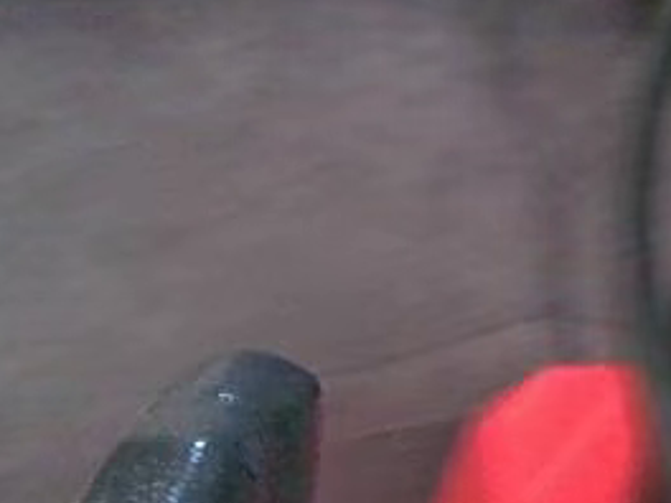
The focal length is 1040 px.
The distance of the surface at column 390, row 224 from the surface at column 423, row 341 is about 2.7 inches.
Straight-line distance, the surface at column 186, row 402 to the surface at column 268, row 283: 18.7 inches.
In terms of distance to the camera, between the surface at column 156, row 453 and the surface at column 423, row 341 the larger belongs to the surface at column 423, row 341.
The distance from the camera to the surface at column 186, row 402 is 3.4 inches.
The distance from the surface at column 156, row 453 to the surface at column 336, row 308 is 19.1 inches.
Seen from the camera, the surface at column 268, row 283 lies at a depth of 22.1 inches.
